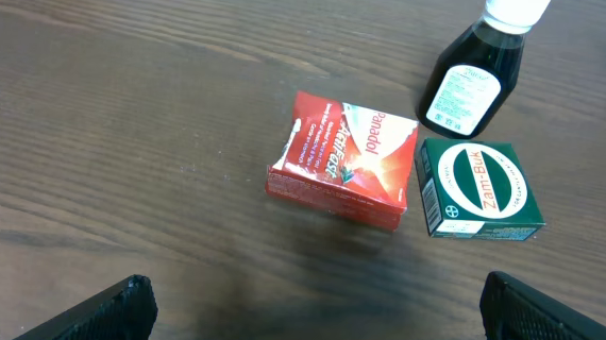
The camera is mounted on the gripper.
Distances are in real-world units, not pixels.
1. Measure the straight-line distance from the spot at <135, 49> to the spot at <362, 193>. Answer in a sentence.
Taking depth into account, the spot at <135, 49> and the spot at <362, 193> are 23.9 cm apart.
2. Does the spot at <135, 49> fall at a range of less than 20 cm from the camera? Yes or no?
no
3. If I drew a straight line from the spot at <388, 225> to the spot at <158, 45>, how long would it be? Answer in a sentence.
The vector from the spot at <388, 225> to the spot at <158, 45> has a length of 25.0 cm.
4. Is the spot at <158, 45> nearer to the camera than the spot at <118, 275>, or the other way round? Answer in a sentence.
Between the spot at <118, 275> and the spot at <158, 45>, the one more in the foreground is the spot at <118, 275>.
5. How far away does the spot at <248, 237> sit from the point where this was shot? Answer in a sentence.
The spot at <248, 237> sits 21.1 cm from the camera.
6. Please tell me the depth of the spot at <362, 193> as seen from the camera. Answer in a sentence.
Measured from the camera, the spot at <362, 193> is 20.0 cm away.
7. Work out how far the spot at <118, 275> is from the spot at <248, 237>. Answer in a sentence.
Taking depth into account, the spot at <118, 275> and the spot at <248, 237> are 7.4 cm apart.
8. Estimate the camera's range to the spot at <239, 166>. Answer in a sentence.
The spot at <239, 166> is at a depth of 23.9 cm.
